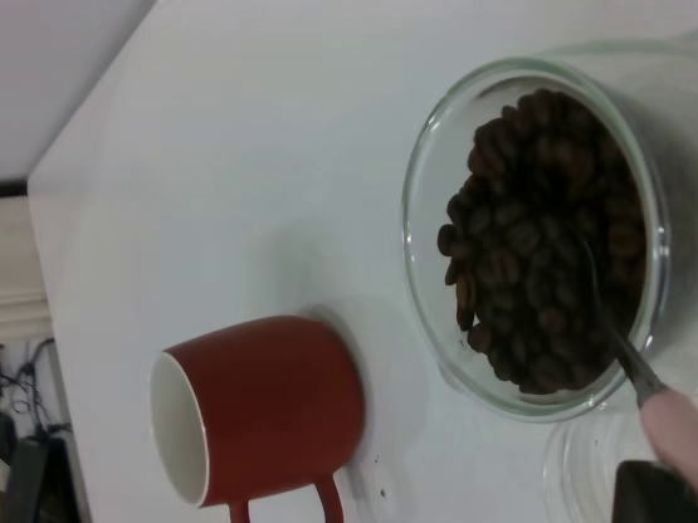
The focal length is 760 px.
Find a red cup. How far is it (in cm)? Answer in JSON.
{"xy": [258, 399], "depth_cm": 35.8}
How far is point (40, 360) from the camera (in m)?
1.384
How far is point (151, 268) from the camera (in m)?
0.622
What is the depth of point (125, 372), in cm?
72.7
